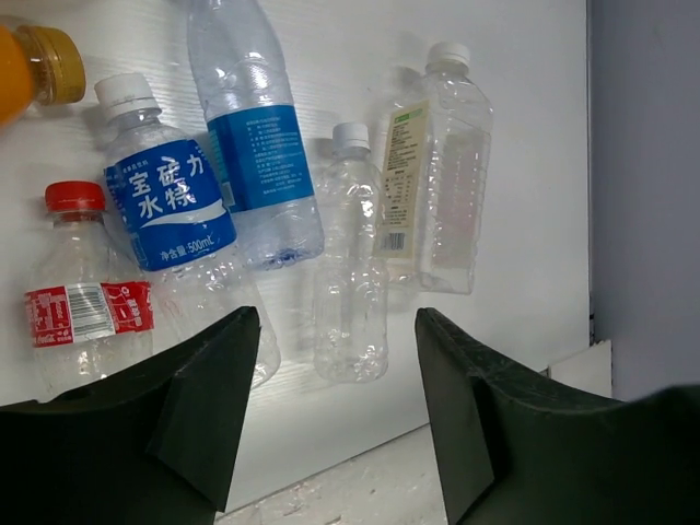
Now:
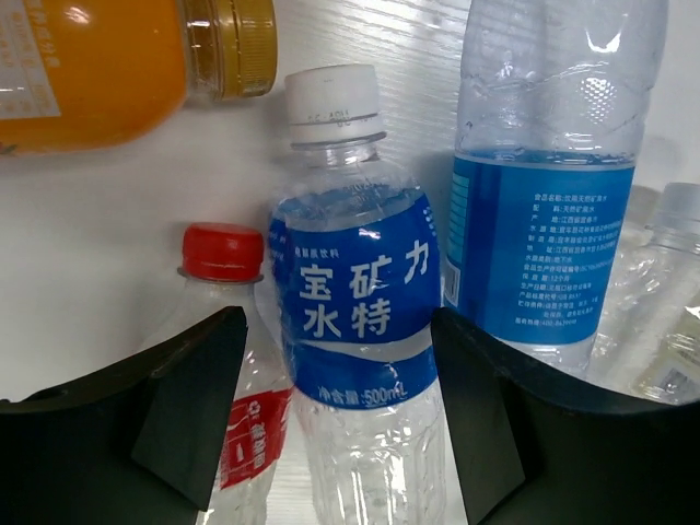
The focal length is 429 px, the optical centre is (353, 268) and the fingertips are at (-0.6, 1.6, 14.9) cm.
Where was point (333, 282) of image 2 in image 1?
[149, 179]
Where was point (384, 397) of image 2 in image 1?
[200, 246]
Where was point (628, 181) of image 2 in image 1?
[290, 112]
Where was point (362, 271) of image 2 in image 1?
[163, 170]
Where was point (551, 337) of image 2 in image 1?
[286, 196]
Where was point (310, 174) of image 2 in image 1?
[121, 134]
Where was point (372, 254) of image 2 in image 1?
[166, 159]
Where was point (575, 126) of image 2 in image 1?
[254, 89]
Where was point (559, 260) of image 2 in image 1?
[271, 153]
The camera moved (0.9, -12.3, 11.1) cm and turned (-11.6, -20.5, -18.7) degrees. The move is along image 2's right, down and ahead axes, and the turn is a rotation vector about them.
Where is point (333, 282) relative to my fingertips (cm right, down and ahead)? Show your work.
In image 1: (149, 179)
Lens distortion: small
Without the rotation = (149, 179) rotated by (11.6, 20.5, 18.7) degrees = (357, 59)
Parallax in y = 59 - 282 = -223 px
Pixels from centre = 59 - 268 = -209 px
Depth = (focal length * move down - pixels from centre * move ahead) / parallax = (429 * (-12.3) - (-209) * 11.1) / (-223) = (-5276.7 - (-2319.9)) / (-223) = -2956.8 / (-223) = 13.3 cm
Right of the camera = (x - centre x) * depth / focal length = (333 - 353) * 13.3 / 429 = -0.6 cm
Down from the camera = (y - centre y) * depth / focal length = (282 - 268) * 13.3 / 429 = 0.4 cm
Offset = (right, down, depth) - fingertips = (-0.6, 0.4, 13.3) - (-0.6, 1.6, 14.9) = (0.0, -1.2, -1.6) cm
Would closing now pinch that exact spot? no
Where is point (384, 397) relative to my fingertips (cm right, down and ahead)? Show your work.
In image 1: (200, 246)
Lens distortion: small
Without the rotation = (200, 246) rotated by (11.6, 20.5, 18.7) degrees = (384, 138)
Parallax in y = 138 - 397 = -259 px
Pixels from centre = 138 - 268 = -130 px
Depth = (focal length * move down - pixels from centre * move ahead) / parallax = (429 * (-12.3) - (-130) * 11.1) / (-259) = (-5276.7 - (-1443)) / (-259) = -3833.7 / (-259) = 14.8 cm
Right of the camera = (x - centre x) * depth / focal length = (384 - 353) * 14.8 / 429 = 1.1 cm
Down from the camera = (y - centre y) * depth / focal length = (397 - 268) * 14.8 / 429 = 4.5 cm
Offset = (right, down, depth) - fingertips = (1.1, 4.5, 14.8) - (-0.6, 1.6, 14.9) = (1.7, 2.9, -0.1) cm
Would closing now pinch that exact spot? maybe
